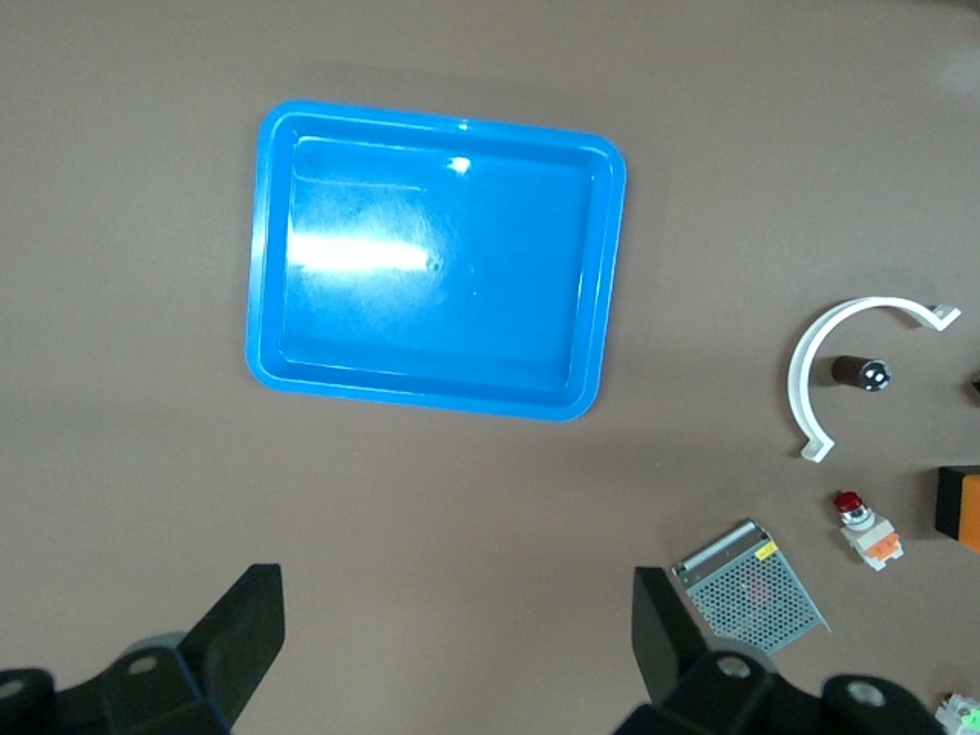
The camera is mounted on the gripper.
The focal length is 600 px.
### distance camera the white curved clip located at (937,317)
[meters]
0.571 m.

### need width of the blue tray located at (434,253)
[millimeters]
331 mm.

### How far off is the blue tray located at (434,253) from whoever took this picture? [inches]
22.5 in.

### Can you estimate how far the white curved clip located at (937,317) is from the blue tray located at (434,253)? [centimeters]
49.3 cm.

